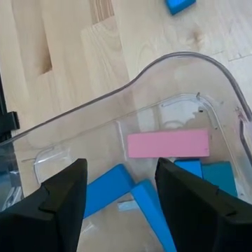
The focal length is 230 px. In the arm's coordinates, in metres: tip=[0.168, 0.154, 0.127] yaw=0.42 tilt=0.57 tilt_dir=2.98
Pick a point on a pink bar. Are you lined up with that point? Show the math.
Pink bar: at (168, 143)
Going straight down, the gripper lands at: (175, 141)
Offset right in the image ≈ -0.005 m
Offset up in the image ≈ -0.002 m
Image right, in the arm's axes = (cos(yaw), sin(yaw)) = (cos(0.42), sin(0.42)) = (0.913, 0.408)
Image up, in the arm's axes = (-sin(yaw), cos(yaw)) = (-0.408, 0.913)
Move = offset right * image right + offset up * image up = -0.005 * (0.913, 0.408) + (-0.002) * (-0.408, 0.913) = (-0.004, -0.004) m
Goal = tip + move = (0.168, 0.154) + (-0.004, -0.004) = (0.164, 0.150) m
Distance to move = sqrt((-0.004)^2 + (-0.004)^2) = 0.006 m
Lined up (within 0.02 m)? 0.006 < 0.02, so yes
